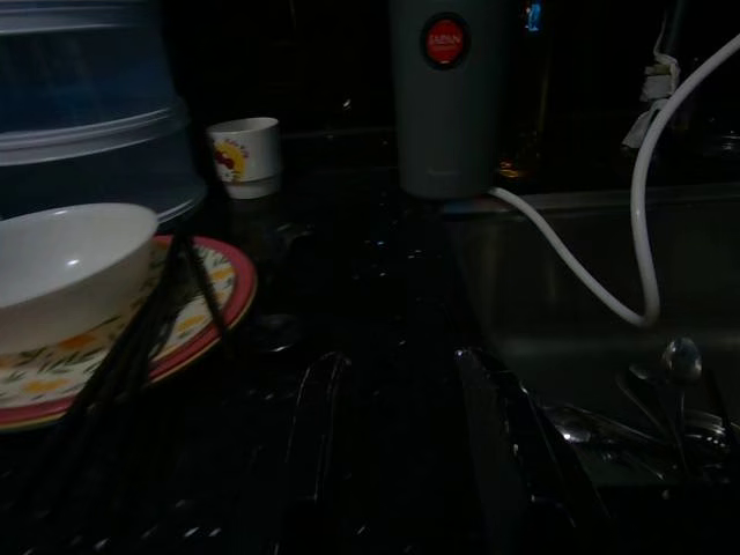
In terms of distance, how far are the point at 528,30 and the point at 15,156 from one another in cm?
50.5

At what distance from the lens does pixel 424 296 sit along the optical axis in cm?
35.1

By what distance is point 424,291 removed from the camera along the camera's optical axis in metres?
0.357

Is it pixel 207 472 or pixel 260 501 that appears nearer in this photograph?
pixel 260 501

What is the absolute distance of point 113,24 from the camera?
42.1 cm

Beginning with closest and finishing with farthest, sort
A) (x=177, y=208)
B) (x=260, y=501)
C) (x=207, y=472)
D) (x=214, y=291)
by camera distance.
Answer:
1. (x=260, y=501)
2. (x=207, y=472)
3. (x=214, y=291)
4. (x=177, y=208)

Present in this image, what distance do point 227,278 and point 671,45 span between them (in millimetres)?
541

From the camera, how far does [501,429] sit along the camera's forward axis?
7.9cm

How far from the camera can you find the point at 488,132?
0.497 metres

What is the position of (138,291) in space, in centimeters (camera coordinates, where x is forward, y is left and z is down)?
(32.4, 16.5, 1.3)

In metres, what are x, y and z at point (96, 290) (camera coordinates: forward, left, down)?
(0.274, 0.164, 0.011)

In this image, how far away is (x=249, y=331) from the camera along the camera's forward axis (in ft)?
1.010

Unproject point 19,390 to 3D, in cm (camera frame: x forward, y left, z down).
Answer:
(24.7, 19.0, 6.3)

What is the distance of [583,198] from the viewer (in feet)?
1.827

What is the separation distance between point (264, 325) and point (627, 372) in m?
0.481

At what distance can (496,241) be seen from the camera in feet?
1.786

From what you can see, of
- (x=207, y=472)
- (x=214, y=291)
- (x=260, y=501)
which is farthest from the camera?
(x=214, y=291)

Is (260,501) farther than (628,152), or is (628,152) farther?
(628,152)

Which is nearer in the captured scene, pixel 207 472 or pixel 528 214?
pixel 207 472

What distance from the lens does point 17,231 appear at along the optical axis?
0.345m

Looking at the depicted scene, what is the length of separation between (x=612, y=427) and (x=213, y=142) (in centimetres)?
55.8

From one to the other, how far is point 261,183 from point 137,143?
0.146m

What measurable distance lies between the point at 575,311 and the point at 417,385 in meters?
0.402
